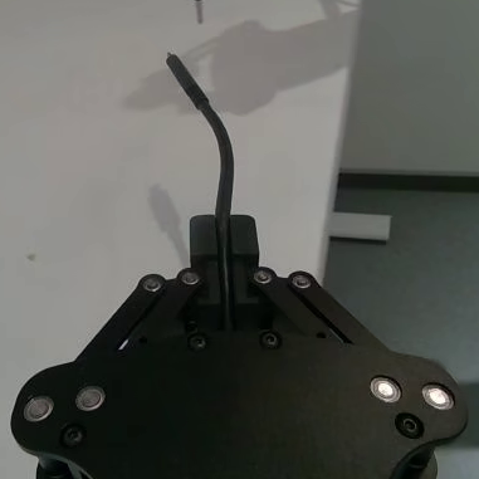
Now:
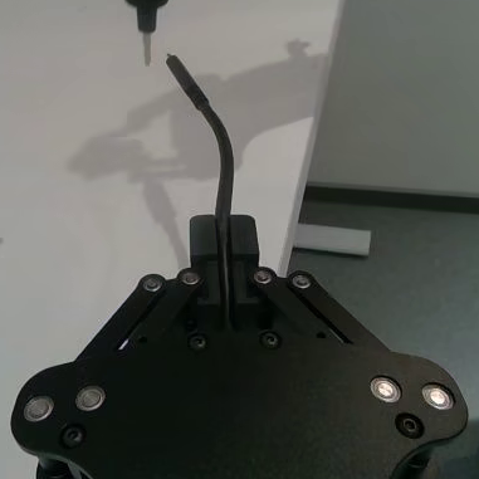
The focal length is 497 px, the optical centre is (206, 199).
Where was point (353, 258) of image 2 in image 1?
[374, 243]
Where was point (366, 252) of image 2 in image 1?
[386, 237]
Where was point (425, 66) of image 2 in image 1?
[439, 44]
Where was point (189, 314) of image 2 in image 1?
on the gripper
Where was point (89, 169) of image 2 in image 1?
[102, 174]
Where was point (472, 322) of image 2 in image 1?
out of view
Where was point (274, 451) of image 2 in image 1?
on the gripper
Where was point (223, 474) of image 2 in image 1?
on the gripper
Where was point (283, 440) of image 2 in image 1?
on the gripper
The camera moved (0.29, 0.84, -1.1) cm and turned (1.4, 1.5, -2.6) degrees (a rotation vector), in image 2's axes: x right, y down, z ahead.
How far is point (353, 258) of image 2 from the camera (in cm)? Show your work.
Same point in image 1: (374, 243)
Lens distortion: small
Without the rotation = (374, 243) rotated by (-1.4, -1.5, 2.6) degrees = (358, 262)
Disparity in x = 358 - 353 = 5 px, too small to triangulate
Depth by eye ≈ 131.9 cm
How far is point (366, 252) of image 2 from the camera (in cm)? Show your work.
Same point in image 1: (386, 237)
Lens distortion: small
Without the rotation = (386, 237) rotated by (-1.4, -1.5, 2.6) degrees = (370, 257)
Disparity in y = 257 - 252 = 5 px, too small to triangulate
Depth by eye ≈ 132.0 cm
